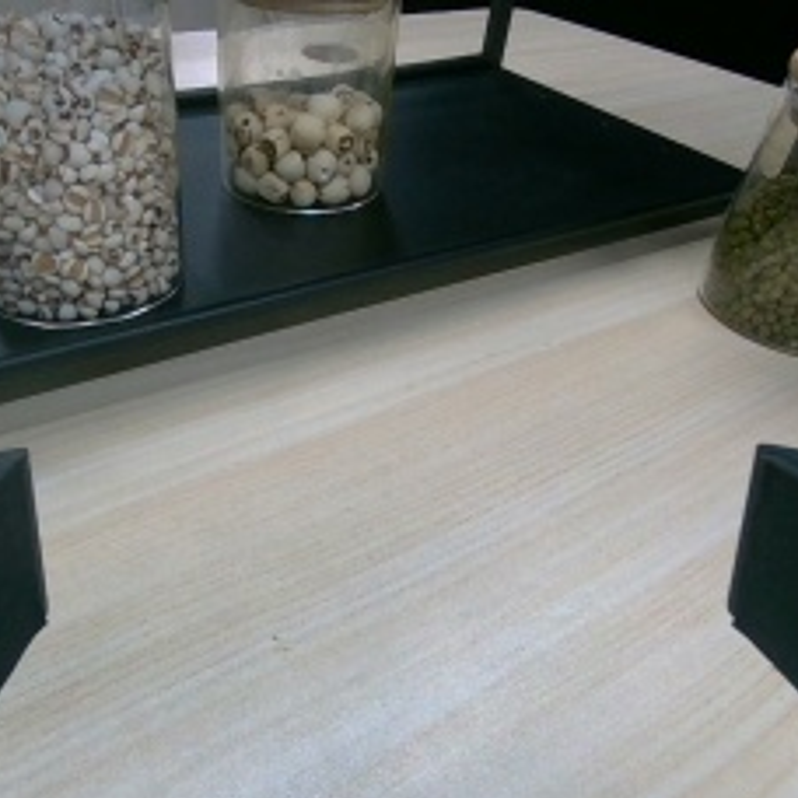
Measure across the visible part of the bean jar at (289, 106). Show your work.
Real size ≈ 6.8 cm
Edges: (222, 106), (390, 106)
Apparent size = 390 - 222 = 168 px
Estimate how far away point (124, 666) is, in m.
0.16
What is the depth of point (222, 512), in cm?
19.3
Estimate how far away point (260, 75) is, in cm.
28.8
